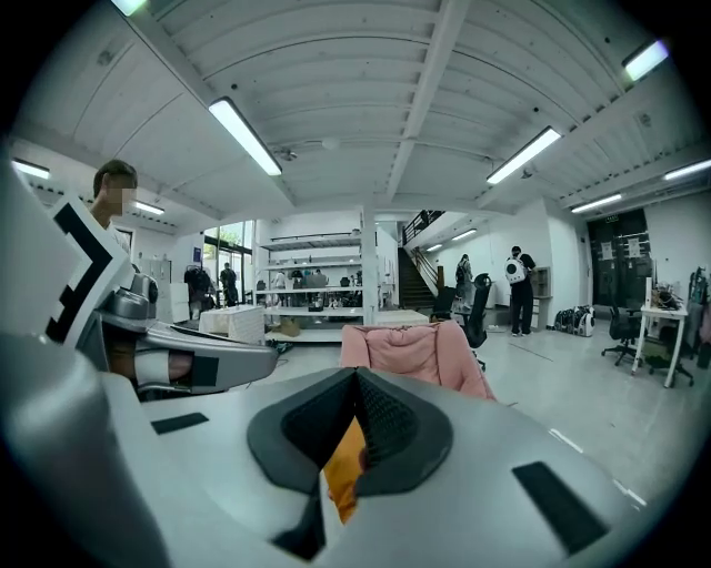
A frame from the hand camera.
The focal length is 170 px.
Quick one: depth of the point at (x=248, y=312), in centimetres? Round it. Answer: 232 cm, roughly.
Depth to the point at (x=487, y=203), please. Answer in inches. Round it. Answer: About 108 in.
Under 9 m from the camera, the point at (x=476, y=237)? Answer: Yes.
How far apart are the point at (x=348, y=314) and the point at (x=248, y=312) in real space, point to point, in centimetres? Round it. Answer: Looks like 158 cm.
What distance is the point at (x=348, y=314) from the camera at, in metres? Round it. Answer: Depth: 2.71 m.
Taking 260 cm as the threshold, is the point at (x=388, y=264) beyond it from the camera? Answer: Yes.
